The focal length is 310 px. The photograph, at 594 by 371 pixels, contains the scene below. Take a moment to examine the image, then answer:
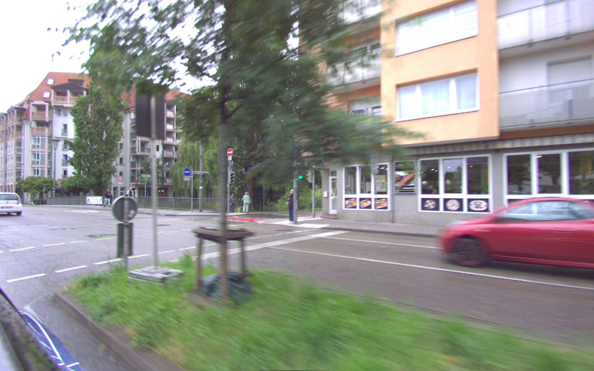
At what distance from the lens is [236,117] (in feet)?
11.4

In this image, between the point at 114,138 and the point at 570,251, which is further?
the point at 114,138

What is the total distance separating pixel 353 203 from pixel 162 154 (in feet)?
189

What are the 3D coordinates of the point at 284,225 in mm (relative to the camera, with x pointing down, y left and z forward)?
(2092, 419, 16108)

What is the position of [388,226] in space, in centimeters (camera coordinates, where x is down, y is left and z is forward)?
(190, -452, 1447)

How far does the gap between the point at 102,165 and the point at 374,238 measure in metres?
50.9

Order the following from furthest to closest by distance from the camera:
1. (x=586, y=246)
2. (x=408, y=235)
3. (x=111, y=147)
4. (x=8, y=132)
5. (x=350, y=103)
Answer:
1. (x=8, y=132)
2. (x=111, y=147)
3. (x=408, y=235)
4. (x=586, y=246)
5. (x=350, y=103)

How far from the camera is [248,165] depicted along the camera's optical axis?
2917 cm

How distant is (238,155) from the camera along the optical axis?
2607 centimetres

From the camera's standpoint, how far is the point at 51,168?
56.5 m

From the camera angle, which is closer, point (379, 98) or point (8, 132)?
point (379, 98)

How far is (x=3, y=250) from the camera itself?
8570mm

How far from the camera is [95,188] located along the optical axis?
1869 inches

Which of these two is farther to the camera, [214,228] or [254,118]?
[214,228]

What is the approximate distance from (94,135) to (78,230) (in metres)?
41.9

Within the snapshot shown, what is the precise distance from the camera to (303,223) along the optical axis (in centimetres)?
1695

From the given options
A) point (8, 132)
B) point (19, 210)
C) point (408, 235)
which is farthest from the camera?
point (8, 132)

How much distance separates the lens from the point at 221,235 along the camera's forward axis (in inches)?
467

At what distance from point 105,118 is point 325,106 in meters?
53.8

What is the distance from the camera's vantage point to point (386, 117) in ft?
6.92

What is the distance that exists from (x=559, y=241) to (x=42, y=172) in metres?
70.3

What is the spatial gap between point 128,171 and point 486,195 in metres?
63.4

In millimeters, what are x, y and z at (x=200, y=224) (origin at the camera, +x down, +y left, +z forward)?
(2133, 5017, 16928)
